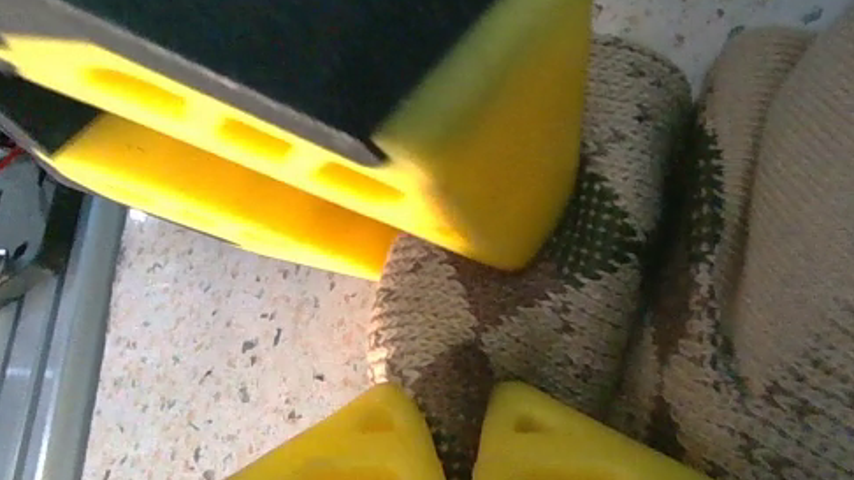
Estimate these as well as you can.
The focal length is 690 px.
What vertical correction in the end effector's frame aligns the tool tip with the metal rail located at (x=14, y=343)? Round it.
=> The TCP, moving up or down in the gripper's frame to center on the metal rail located at (x=14, y=343), needs to go 9 centimetres down.
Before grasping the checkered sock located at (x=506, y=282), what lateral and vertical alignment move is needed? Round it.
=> 1 centimetre right and 2 centimetres up, then it's aligned.
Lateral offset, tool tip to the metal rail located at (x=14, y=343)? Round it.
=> It's 16 centimetres left.
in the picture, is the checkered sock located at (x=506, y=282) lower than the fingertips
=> No.
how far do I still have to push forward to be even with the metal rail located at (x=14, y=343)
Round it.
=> Something like 12 centimetres.
